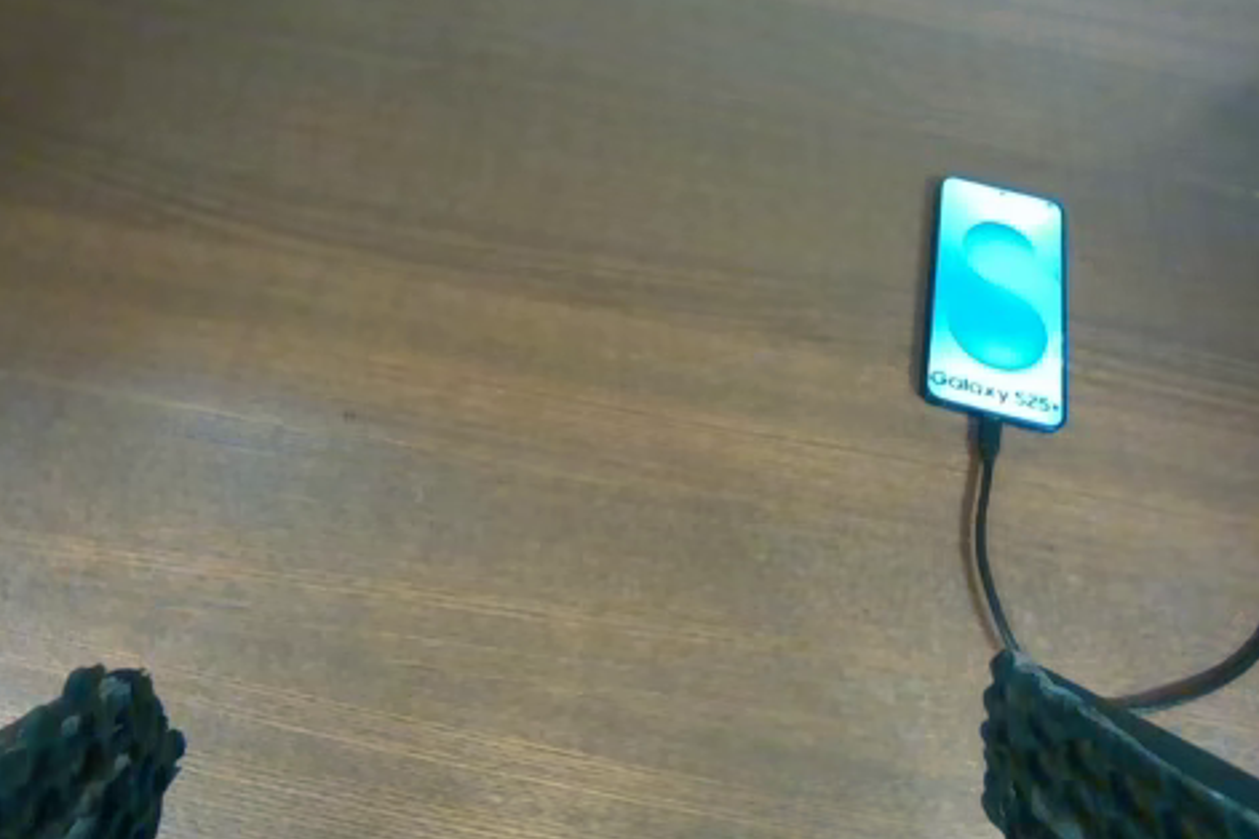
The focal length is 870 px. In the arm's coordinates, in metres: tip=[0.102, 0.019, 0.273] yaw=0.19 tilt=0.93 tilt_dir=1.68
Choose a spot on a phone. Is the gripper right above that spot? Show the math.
Phone: pixel (995, 370)
Spot straight below the gripper: (506, 813)
Offset right in the picture: about 0.248 m
Offset up in the picture: about 0.215 m
Picture right, in the arm's axes = (cos(yaw), sin(yaw)) = (cos(0.19), sin(0.19)) = (0.982, 0.189)
Picture up, in the arm's axes = (-sin(yaw), cos(yaw)) = (-0.189, 0.982)
Move = offset right * picture right + offset up * picture up = 0.248 * (0.982, 0.189) + 0.215 * (-0.189, 0.982) = (0.203, 0.258) m
Target = tip + move = (0.102, 0.019) + (0.203, 0.258) = (0.305, 0.277) m
Distance to move = sqrt(0.203^2 + 0.258^2) = 0.328 m
Lined up (within 0.02 m)? 0.328 >= 0.02, so no
